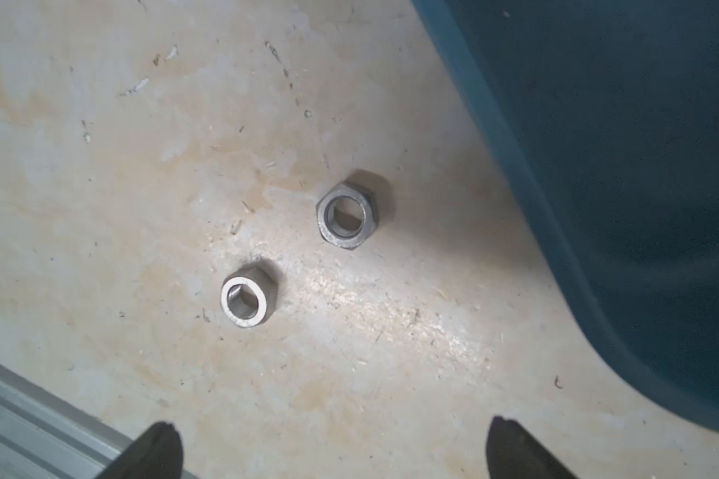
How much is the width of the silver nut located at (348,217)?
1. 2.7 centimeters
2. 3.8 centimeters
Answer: 1.
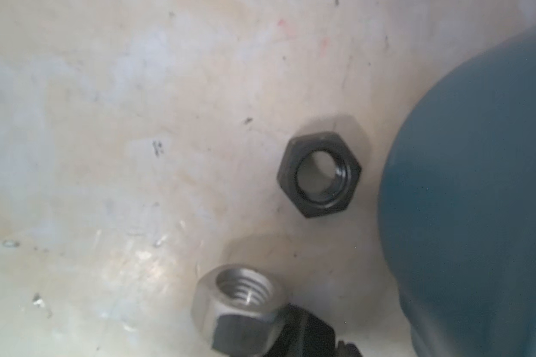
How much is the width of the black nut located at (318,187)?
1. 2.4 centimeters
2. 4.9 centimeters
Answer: 1.
